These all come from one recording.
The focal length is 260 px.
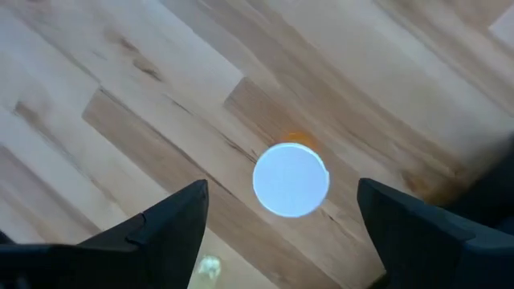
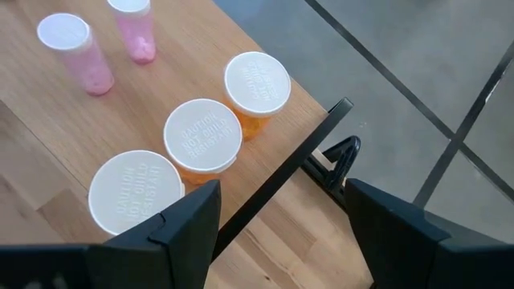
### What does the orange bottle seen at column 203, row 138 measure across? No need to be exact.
4 centimeters

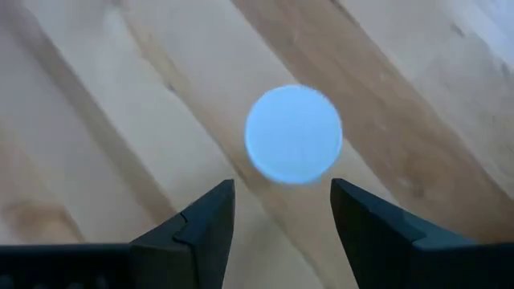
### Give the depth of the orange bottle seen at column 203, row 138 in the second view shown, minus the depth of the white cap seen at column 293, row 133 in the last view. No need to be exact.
8 centimeters

